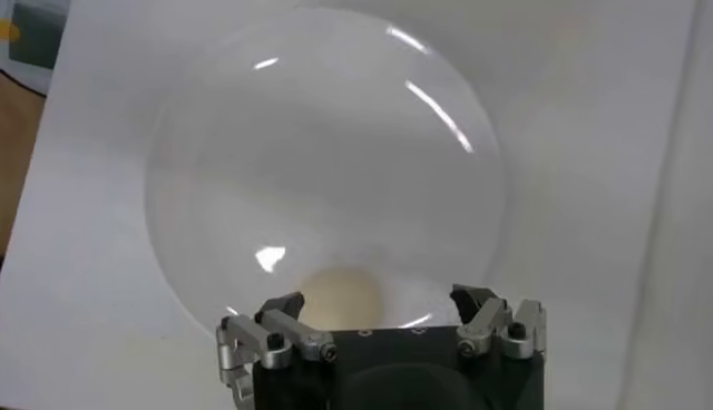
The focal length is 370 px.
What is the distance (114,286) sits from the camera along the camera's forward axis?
12.37 inches

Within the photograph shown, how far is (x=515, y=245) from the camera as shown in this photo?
362 mm

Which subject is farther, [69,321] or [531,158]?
[531,158]

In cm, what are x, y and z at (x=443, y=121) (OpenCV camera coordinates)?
(8.0, -8.6, 34.9)

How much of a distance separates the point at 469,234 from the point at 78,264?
13.76 inches

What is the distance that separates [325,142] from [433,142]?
4.02 inches

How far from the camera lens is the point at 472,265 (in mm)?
352

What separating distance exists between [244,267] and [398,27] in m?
0.26

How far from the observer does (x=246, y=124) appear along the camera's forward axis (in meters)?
0.33

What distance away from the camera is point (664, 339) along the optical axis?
375 mm

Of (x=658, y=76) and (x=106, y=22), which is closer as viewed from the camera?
(x=106, y=22)

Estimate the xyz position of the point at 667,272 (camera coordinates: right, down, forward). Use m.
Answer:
(0.322, 0.063, 0.380)

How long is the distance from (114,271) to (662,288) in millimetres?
532

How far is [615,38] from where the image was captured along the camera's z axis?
1.245 ft

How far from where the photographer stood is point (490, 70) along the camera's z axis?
1.190 feet

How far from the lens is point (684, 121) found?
38.6cm

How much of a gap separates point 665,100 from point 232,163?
44.8 centimetres

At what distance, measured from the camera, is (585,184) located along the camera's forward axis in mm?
373

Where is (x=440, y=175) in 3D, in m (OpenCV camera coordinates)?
(0.077, -0.035, 0.350)

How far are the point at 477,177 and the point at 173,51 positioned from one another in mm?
301

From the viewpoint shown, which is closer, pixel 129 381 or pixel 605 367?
pixel 129 381
